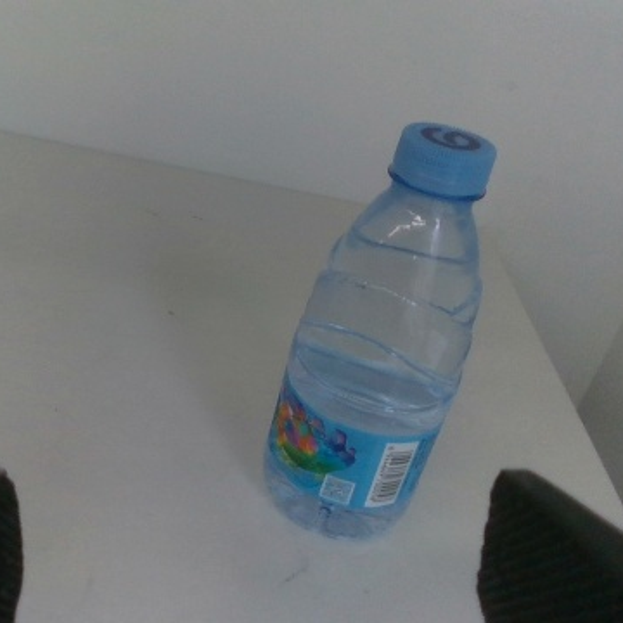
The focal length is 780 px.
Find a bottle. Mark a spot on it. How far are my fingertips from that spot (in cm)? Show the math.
Where the fingertips would meet: at (259, 518), depth ~ 11.9 cm
Bottle: at (379, 348), depth ~ 26.6 cm
Ahead = object depth - fingertip depth = 26.6 - 11.9 = 14.7 cm
Right of the fingertips ~ 4.9 cm
Down from the fingertips ~ -1.8 cm
Distance = sqrt(ahead**2 + right**2 + down**2) = sqrt(14.7**2 + 4.9**2 + (-1.8)**2) = 15.6 cm
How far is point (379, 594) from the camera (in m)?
0.298
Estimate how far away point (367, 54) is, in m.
0.567
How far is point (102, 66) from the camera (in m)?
0.594
